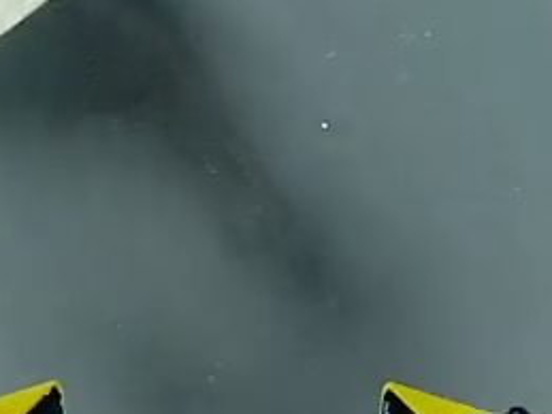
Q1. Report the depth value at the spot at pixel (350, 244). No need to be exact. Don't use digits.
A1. nineteen centimetres

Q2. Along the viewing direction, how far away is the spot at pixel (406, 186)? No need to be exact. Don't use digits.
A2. nineteen centimetres

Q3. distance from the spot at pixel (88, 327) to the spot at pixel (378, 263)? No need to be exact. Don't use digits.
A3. thirteen centimetres

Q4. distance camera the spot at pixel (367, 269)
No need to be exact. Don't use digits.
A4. nineteen centimetres

